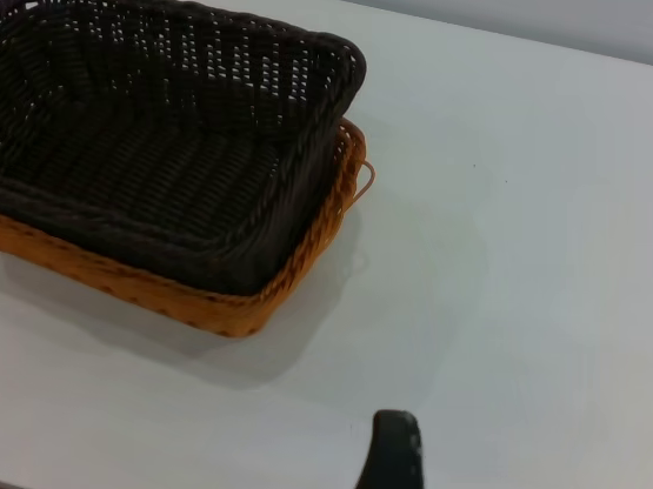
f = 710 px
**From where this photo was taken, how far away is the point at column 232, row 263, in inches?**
The depth is 16.7 in.

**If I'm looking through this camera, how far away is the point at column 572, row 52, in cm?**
I'd say 75.1 cm.

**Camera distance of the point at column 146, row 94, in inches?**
Approximately 24.3 in.

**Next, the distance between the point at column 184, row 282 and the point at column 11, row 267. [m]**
About 0.169 m.

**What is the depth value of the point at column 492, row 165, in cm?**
Somewhere near 64.3 cm.

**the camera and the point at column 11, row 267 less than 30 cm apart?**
no

